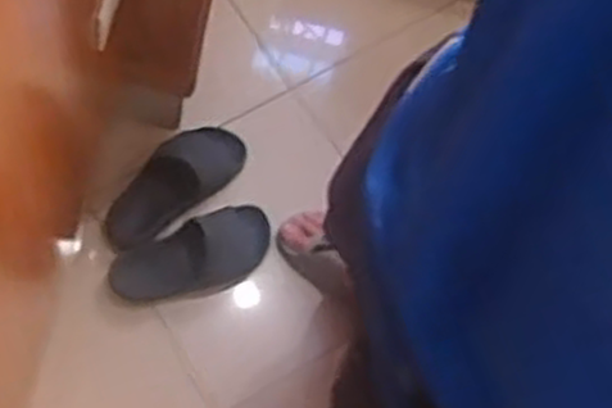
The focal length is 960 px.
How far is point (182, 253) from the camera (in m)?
1.435
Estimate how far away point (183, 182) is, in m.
1.434
